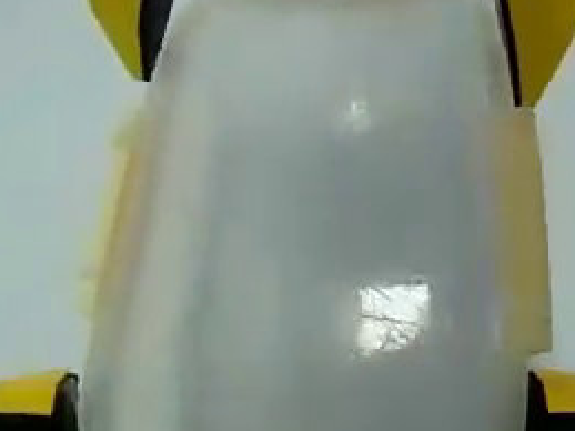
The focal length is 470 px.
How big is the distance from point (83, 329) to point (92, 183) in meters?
0.07

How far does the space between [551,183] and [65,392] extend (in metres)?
0.19

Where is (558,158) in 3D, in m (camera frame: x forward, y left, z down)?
(0.177, -0.115, -0.022)

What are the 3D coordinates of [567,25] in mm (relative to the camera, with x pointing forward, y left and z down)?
(96, -70, -46)

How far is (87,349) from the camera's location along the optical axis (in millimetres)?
195

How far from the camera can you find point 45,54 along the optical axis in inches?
10.85

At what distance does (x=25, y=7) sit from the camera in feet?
1.00

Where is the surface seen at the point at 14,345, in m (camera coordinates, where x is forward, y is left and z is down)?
(0.209, 0.141, 0.070)

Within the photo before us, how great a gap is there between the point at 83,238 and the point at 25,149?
0.08 m

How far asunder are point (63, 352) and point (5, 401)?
12.2 centimetres

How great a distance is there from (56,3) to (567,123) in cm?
34.0

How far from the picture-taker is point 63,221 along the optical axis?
22.4 cm

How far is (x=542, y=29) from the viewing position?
99 millimetres

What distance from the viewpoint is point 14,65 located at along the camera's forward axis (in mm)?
282

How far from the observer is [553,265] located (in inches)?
6.44

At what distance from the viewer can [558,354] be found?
15.2 centimetres

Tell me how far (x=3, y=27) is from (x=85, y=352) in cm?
27.0

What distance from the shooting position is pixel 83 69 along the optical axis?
25.9 centimetres

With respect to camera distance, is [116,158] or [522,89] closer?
[522,89]
